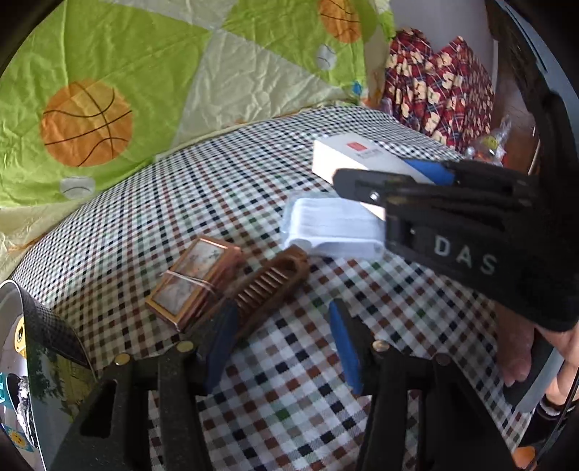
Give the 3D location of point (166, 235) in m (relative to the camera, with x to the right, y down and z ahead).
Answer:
(-0.115, -0.012, 0.197)

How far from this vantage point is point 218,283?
0.142m

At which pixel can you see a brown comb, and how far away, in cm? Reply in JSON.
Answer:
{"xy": [271, 286], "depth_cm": 13.8}

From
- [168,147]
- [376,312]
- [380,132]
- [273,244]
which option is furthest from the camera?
[380,132]

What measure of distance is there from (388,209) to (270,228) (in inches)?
5.28

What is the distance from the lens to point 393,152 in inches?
11.47

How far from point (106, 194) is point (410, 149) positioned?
515 mm

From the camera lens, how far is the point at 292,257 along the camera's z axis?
149mm

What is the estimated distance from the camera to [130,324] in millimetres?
133

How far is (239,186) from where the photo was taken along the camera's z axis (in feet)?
0.782

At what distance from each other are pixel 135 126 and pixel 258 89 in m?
0.231

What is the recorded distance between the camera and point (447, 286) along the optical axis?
13.7 centimetres

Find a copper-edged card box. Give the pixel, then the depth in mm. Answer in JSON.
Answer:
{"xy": [195, 282], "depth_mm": 136}

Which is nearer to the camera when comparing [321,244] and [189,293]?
[189,293]

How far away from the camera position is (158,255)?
0.180 meters

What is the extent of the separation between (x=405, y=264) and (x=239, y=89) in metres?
0.383

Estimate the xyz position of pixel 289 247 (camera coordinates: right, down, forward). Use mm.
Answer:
(4, 0, 156)

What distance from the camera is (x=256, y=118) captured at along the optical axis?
0.385 metres

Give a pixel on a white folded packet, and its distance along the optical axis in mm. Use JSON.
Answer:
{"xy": [332, 228], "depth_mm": 154}
